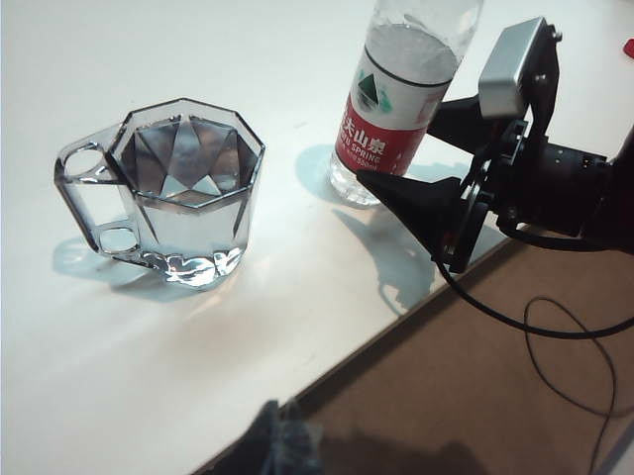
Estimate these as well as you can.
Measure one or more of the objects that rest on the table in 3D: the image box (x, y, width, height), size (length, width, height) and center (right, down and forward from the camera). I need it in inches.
- clear glass mug: [54, 99, 210, 190], [4.0, 2.8, 4.0], [-3.6, -0.8, 11.2] in

